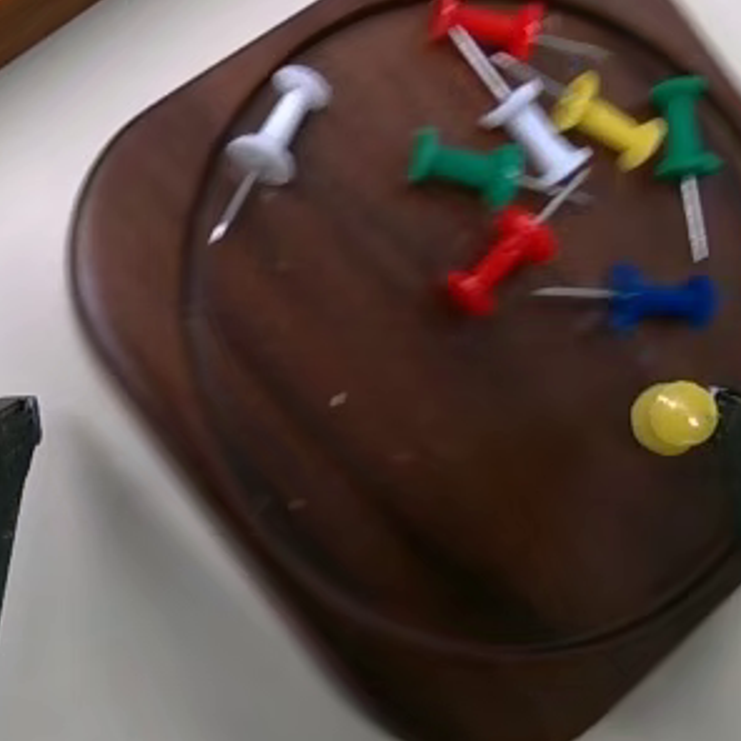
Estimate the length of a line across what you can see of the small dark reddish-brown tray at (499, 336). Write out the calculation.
Real size ≈ 8.9 cm
Opposite edges: (274, 28), (703, 614)
Size in pixels = √((703 - 274)² + (614 - 28)²) = 726 px
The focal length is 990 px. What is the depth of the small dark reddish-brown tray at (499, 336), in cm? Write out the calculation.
Distance = focal length · real size / size in pixels = 990 · 8.9 / 726 = 12.1 cm
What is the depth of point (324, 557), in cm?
11.4
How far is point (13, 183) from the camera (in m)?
0.123
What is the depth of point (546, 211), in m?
0.126
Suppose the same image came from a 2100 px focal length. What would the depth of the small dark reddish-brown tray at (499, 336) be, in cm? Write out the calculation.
Distance = focal length · real size / size in pixels = 2100 · 8.9 / 726 = 25.7 cm
